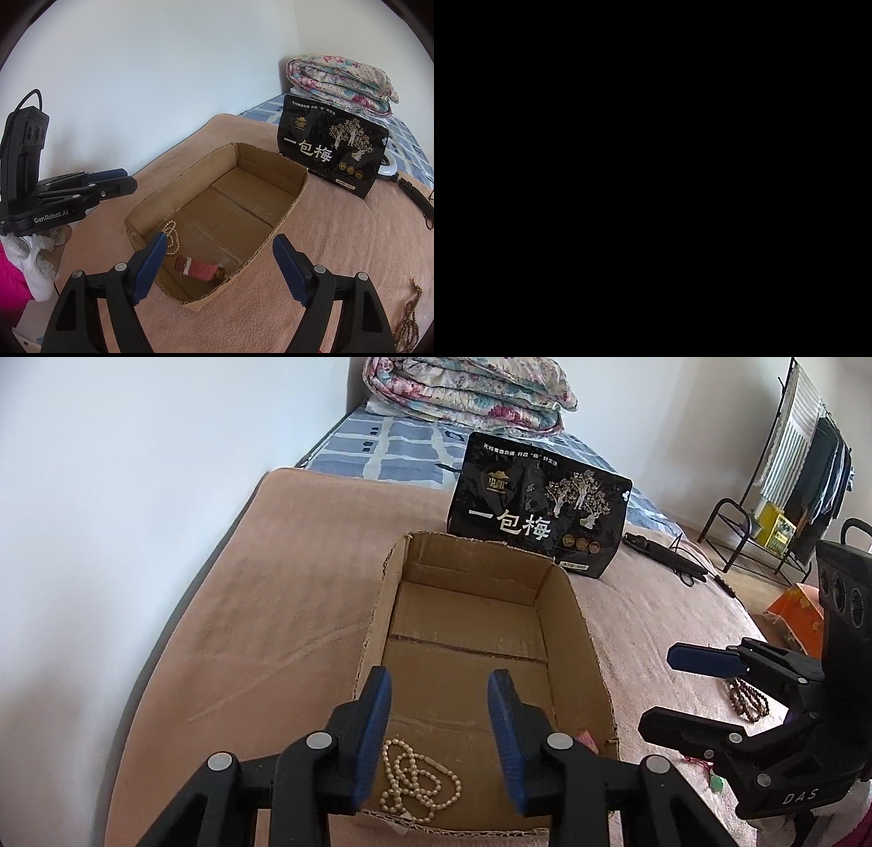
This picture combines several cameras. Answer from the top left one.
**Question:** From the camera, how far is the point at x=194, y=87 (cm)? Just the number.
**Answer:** 46.0

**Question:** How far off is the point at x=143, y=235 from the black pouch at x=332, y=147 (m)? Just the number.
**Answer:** 0.386

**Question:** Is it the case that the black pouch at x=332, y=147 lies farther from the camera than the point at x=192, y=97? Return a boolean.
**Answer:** False

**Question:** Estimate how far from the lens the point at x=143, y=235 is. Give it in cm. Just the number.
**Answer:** 25.6

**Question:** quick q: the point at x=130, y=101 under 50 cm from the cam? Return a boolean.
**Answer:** True

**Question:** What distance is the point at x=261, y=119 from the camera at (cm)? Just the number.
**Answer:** 59.2

